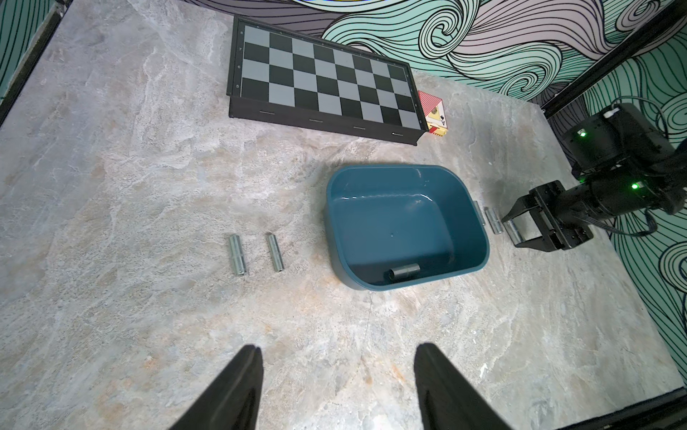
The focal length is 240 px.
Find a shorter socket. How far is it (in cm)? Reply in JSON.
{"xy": [277, 263], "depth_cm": 30.7}
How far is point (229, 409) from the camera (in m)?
0.068
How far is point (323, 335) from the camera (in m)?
0.301
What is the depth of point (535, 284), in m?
0.439
